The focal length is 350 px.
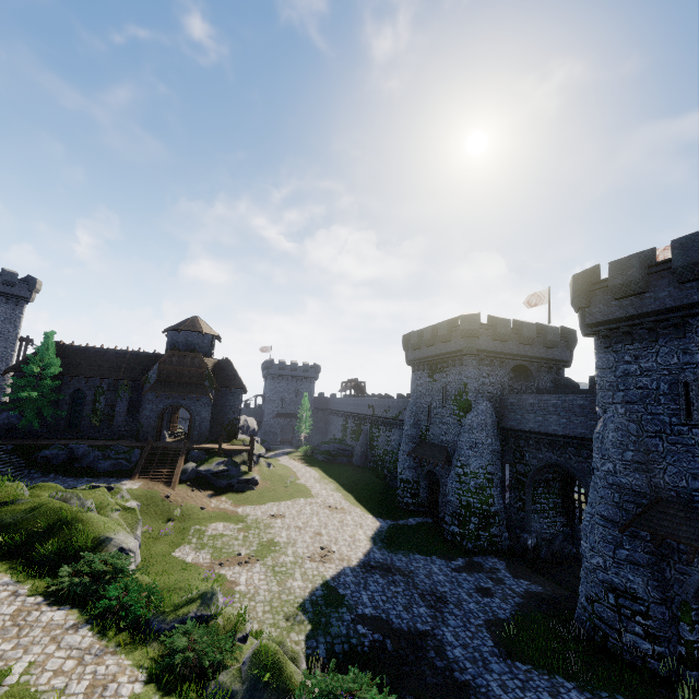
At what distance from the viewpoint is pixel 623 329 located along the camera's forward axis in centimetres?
1645

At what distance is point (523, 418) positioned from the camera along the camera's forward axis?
25.4m

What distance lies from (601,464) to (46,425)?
44.6 meters

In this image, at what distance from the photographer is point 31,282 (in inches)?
1815

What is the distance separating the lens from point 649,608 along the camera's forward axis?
46.4 ft

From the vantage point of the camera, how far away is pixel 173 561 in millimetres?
18781

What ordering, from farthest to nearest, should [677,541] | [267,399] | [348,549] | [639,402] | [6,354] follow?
[267,399], [6,354], [348,549], [639,402], [677,541]

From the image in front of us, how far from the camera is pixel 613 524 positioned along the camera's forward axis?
15555mm

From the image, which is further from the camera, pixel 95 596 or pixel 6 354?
pixel 6 354

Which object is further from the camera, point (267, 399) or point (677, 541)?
point (267, 399)

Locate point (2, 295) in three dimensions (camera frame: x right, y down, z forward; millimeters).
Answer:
(-43439, -6772, 43781)

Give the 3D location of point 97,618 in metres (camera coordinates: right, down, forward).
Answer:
(-7.56, 8.08, 10.49)

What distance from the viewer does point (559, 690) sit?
40.2 ft

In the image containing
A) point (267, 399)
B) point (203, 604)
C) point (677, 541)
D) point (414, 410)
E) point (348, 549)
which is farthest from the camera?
point (267, 399)

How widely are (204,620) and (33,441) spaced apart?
94.1 feet

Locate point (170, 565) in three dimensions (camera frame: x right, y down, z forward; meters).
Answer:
(-9.40, 11.35, 18.39)

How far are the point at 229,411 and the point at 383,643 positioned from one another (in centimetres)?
2958

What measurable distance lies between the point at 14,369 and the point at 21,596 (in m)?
32.0

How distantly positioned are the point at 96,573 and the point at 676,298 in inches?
953

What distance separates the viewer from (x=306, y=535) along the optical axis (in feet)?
77.8

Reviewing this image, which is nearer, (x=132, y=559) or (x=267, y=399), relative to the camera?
(x=132, y=559)

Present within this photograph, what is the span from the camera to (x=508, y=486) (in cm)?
2550

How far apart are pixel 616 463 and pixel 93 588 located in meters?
21.1
